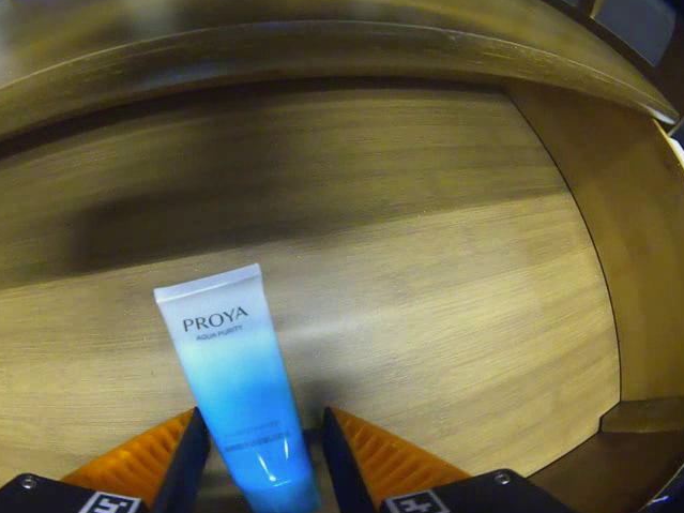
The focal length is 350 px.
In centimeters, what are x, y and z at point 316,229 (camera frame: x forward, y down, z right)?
(17.2, -1.5, -1.2)

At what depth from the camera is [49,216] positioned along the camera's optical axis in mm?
144

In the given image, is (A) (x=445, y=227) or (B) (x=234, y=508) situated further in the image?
(A) (x=445, y=227)

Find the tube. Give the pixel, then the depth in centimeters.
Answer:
(239, 383), 11.1 centimeters

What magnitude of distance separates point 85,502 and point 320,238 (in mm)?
157

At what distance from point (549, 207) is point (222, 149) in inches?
8.58

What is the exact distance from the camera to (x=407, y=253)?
17.8 centimetres

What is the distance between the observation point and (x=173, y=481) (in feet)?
0.265

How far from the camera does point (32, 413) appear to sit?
0.108 metres

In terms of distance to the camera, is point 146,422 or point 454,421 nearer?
point 146,422

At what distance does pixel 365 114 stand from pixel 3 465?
1.096ft

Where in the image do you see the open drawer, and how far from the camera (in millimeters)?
(424, 298), 173 millimeters

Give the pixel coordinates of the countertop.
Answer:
[231, 9]

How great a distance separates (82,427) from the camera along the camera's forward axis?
114mm

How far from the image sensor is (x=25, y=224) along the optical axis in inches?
5.45

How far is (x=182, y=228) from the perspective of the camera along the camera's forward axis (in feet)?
0.519

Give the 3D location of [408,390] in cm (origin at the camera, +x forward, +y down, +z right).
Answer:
(15.7, 7.3, 3.5)

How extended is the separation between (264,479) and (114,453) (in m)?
0.058

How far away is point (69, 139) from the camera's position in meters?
0.160

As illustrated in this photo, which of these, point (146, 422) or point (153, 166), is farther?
point (153, 166)
